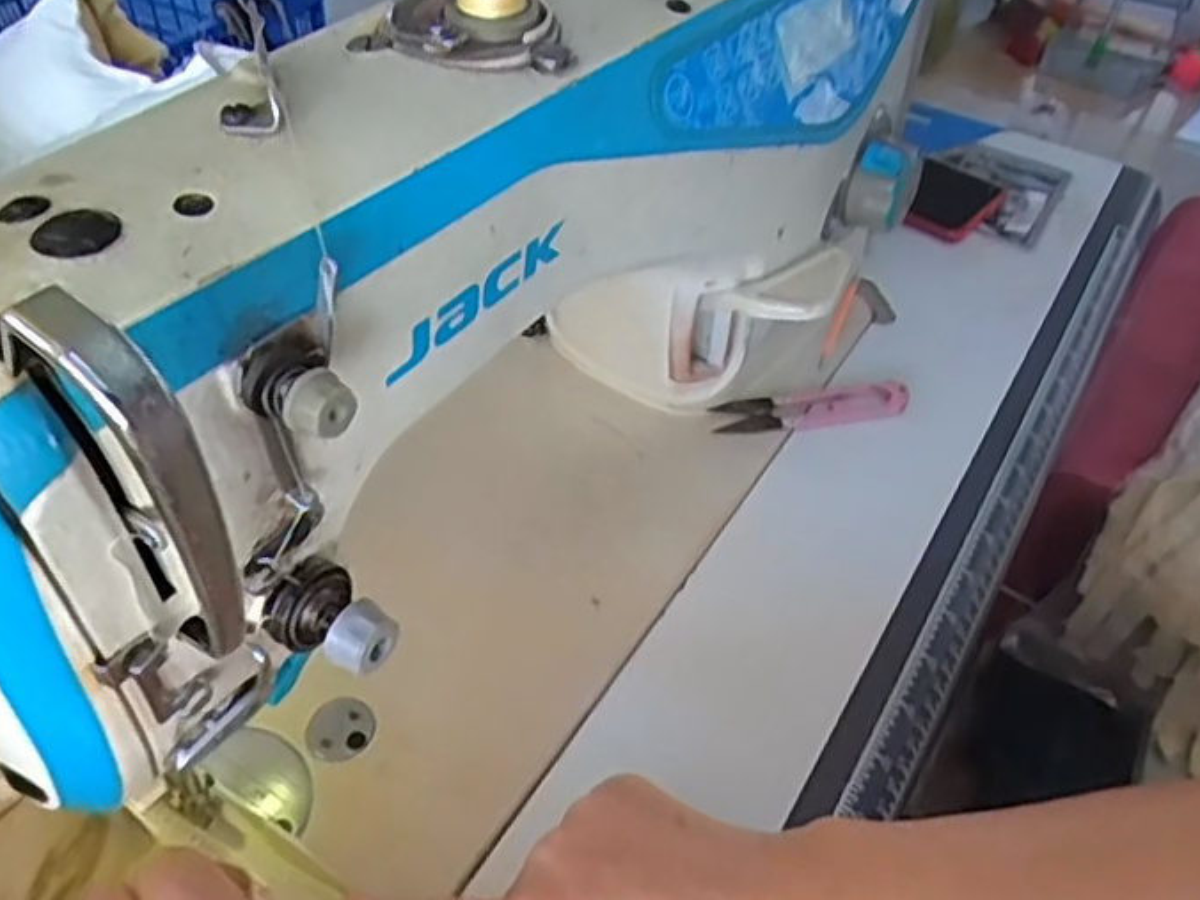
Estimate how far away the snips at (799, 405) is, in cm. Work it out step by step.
Edges: (716, 427), (909, 398)
Real size ≈ 9.9 cm
Size in pixels = √((909 − 716)² + (427 − 398)²) = 195 px
Focal length ≈ 990 px
Distance from the camera = focal length × real size / size in pixels = 990 × 9.9 / 195 = 50.3 cm
